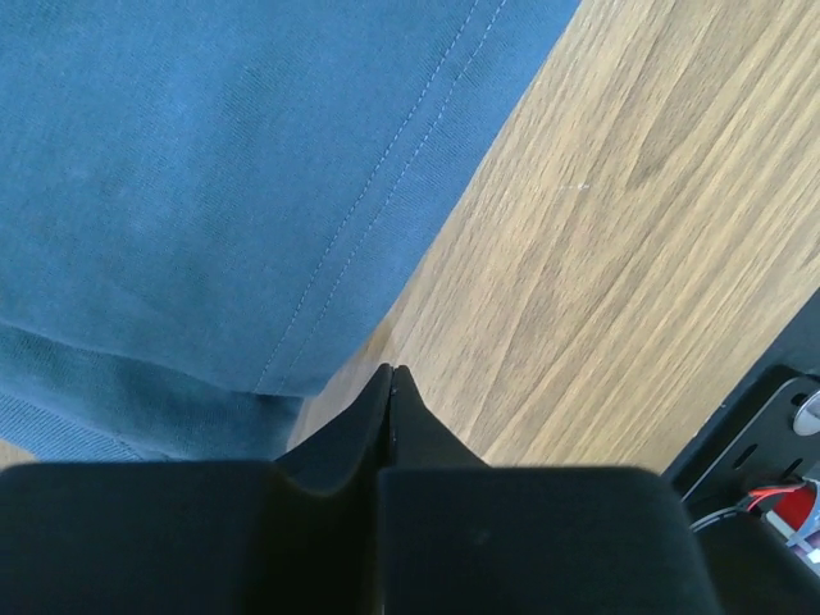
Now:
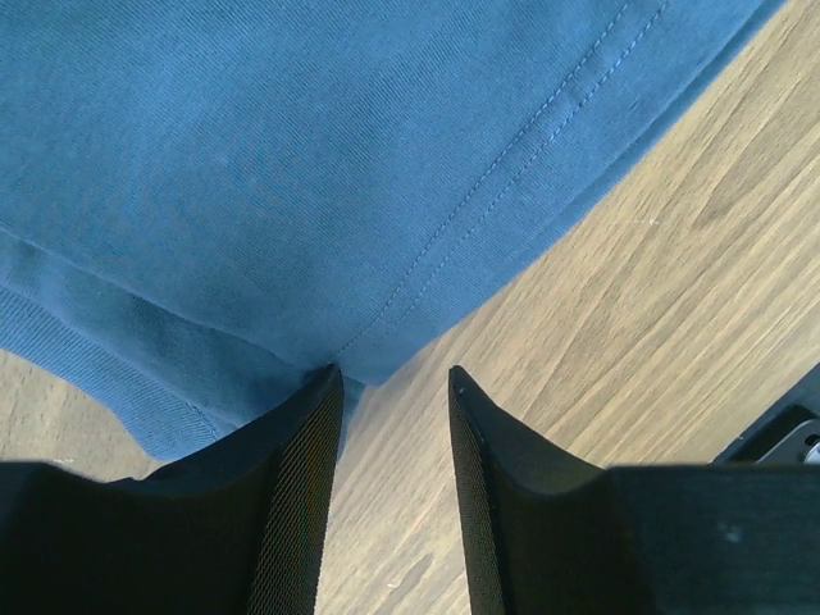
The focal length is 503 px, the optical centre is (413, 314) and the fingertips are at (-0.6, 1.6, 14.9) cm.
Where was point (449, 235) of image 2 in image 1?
[351, 230]
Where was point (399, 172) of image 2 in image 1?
[286, 169]
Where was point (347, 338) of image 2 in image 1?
[264, 351]
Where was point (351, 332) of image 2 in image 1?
[265, 343]
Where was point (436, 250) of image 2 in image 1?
[340, 247]
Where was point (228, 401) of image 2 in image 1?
[143, 426]
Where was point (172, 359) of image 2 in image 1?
[72, 389]
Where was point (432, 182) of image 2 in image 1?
[324, 177]
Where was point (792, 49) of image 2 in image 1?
out of view
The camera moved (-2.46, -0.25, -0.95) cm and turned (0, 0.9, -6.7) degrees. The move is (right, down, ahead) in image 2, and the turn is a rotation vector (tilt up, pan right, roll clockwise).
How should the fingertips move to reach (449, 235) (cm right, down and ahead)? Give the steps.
Same point in image 1: (351, 230)
Lens distortion: small
Without the rotation = (351, 230) rotated by (0, -0.9, 6.7) degrees = (353, 223)
Disparity in x = 353 − 449 = -96 px
Pixels from centre = 353 − 413 = -60 px
Depth = (focal length × move right − pixels from centre × move ahead) ÷ disparity = (503 × (-2.46) − (-60) × (-0.95)) ÷ (-96) = (-1237.38 − 57) ÷ (-96) = -1294.38 ÷ (-96) = 13.5 cm
Right of the camera = (x − centre x) × depth ÷ focal length = (449 − 413) × 13.5 ÷ 503 = 1.0 cm
Down from the camera = (y − centre y) × depth ÷ focal length = (235 − 314) × 13.5 ÷ 503 = -2.1 cm
From the fingertips = (right, down, depth) − fingertips = (1.0, -2.1, 13.5) − (-0.6, 1.6, 14.9) = (1.6, -3.7, -1.4) cm
Between the fingers? no
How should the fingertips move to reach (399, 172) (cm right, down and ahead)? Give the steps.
Same point in image 1: (286, 169)
Lens distortion: small
Without the rotation = (286, 169) rotated by (0, -0.9, 6.7) degrees = (295, 154)
Disparity in x = 295 − 399 = -104 px
Pixels from centre = 295 − 413 = -118 px
Depth = (focal length × move right − pixels from centre × move ahead) ÷ disparity = (503 × (-2.46) − (-118) × (-0.95)) ÷ (-104) = (-1237.38 − 112.1) ÷ (-104) = -1349.48 ÷ (-104) = 13.0 cm
Right of the camera = (x − centre x) × depth ÷ focal length = (399 − 413) × 13.0 ÷ 503 = -0.4 cm
Down from the camera = (y − centre y) × depth ÷ focal length = (172 − 314) × 13.0 ÷ 503 = -3.7 cm
From the fingertips = (right, down, depth) − fingertips = (-0.4, -3.7, 13.0) − (-0.6, 1.6, 14.9) = (0.2, -5.3, -1.9) cm
Between the fingers? no
